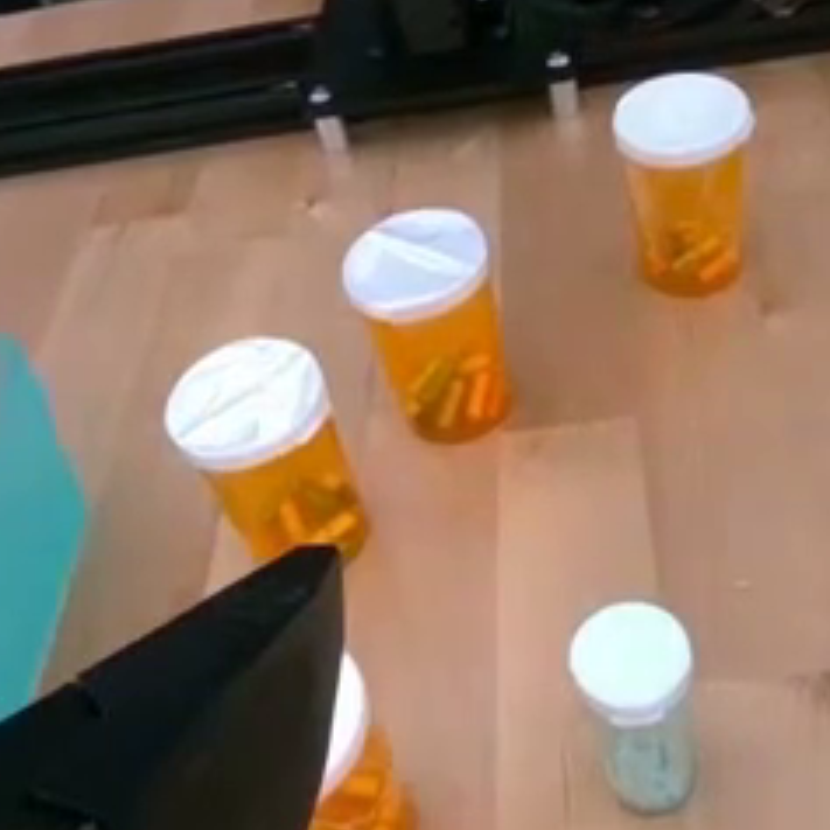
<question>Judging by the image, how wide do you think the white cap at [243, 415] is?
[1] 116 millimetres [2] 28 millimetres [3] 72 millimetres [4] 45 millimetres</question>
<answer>4</answer>
